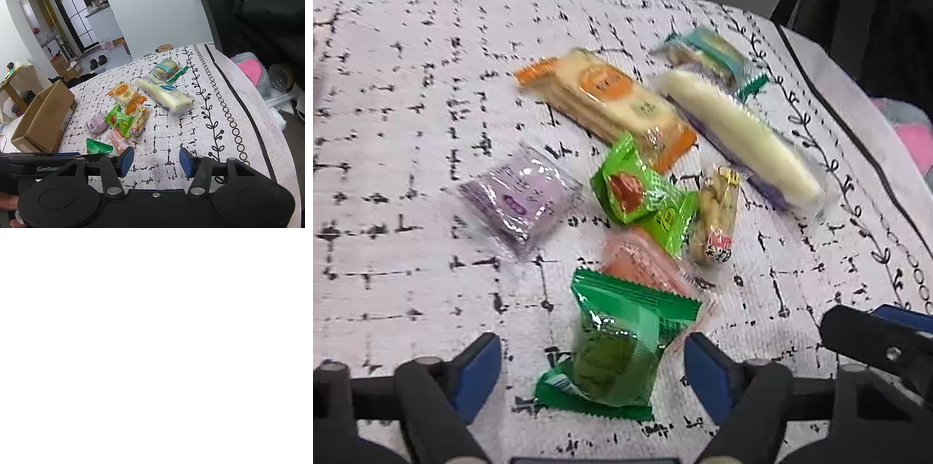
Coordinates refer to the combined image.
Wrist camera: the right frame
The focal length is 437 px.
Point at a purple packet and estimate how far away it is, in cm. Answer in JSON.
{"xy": [517, 198], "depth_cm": 19.1}
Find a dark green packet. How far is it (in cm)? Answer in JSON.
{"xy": [620, 344], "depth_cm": 14.9}
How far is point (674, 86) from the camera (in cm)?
24.9
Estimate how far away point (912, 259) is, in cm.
23.2
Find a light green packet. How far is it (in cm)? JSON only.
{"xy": [640, 192], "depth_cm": 20.3}
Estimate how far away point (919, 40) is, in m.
0.270
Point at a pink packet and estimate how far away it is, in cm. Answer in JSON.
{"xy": [640, 259], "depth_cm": 19.1}
